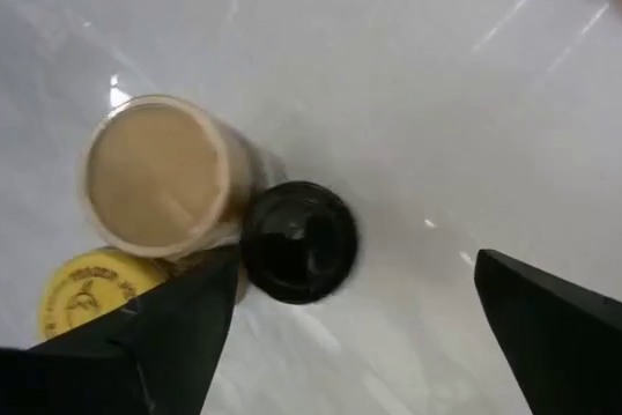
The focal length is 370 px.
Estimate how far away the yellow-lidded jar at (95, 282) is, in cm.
13.8
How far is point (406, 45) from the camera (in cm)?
23.6
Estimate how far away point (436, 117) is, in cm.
23.3
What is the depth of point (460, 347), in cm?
22.7
